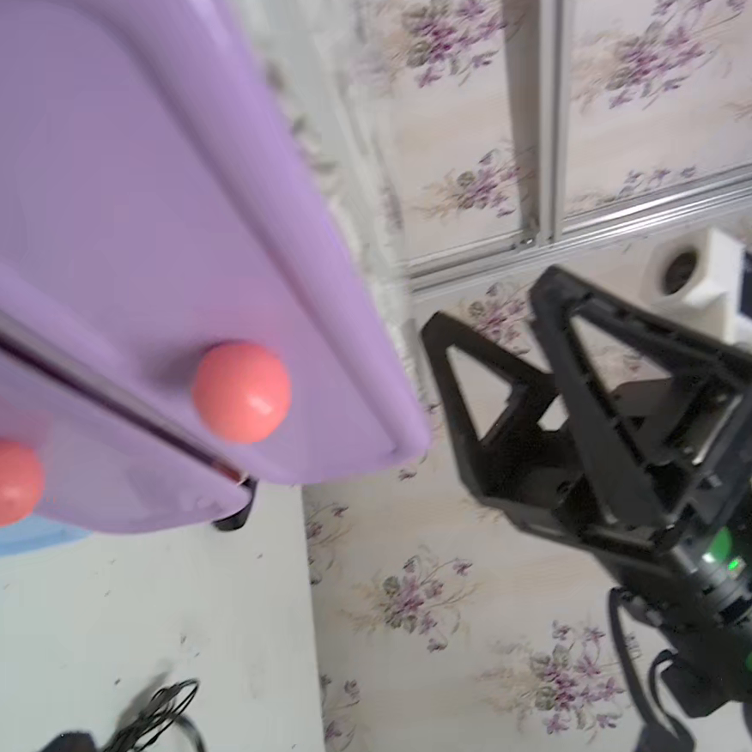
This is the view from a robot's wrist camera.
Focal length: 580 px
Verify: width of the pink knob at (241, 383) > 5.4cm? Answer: No.
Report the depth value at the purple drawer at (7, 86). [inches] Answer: 2.8in.
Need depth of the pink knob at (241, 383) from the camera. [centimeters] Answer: 12.8cm.
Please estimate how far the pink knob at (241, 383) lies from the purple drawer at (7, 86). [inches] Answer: 2.6in.
